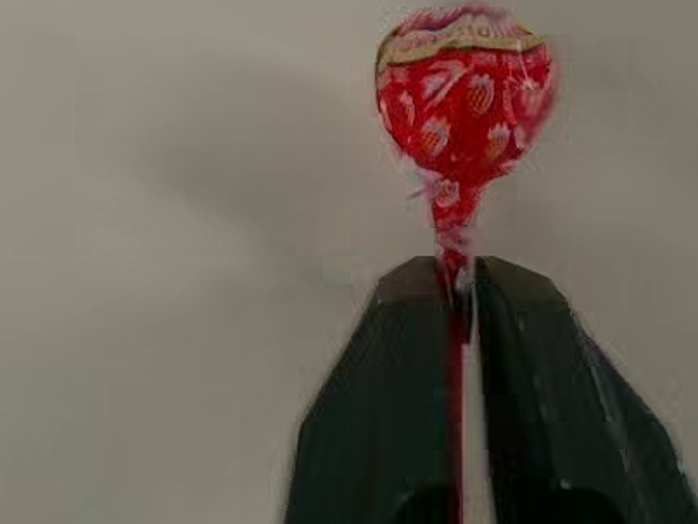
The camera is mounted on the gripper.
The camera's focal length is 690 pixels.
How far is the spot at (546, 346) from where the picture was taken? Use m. approx. 0.071 metres
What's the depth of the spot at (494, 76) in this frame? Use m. approx. 0.099 metres
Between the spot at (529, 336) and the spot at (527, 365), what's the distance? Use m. approx. 0.004 metres
